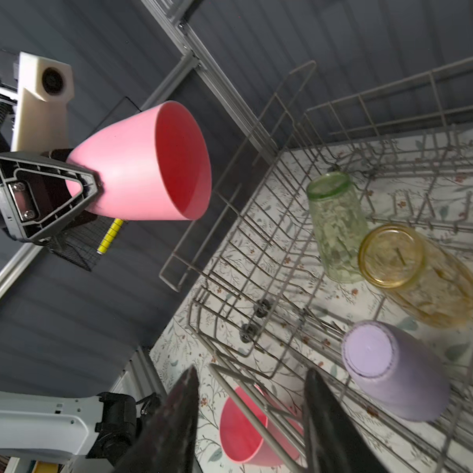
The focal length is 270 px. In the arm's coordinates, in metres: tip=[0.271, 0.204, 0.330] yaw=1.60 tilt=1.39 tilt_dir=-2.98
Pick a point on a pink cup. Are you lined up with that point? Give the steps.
Pink cup: pixel (139, 163)
Where the gripper would land if it went straight down: below the picture
Offset right in the picture ≈ -0.048 m
Offset up in the picture ≈ 0.126 m
Picture right, in the arm's axes = (cos(yaw), sin(yaw)) = (cos(1.60), sin(1.60)) = (-0.029, 1.000)
Picture up, in the arm's axes = (-sin(yaw), cos(yaw)) = (-1.000, -0.029)
Move = offset right × picture right + offset up × picture up = -0.048 × (-0.029, 1.000) + 0.126 × (-1.000, -0.029) = (-0.125, -0.052) m
Goal = tip + move = (0.271, 0.204) + (-0.125, -0.052) = (0.146, 0.152) m
Length of the move = √((-0.125)² + (-0.052)²) = 0.135 m
Lined up (within 0.02 m)? 0.135 ≥ 0.02, so no
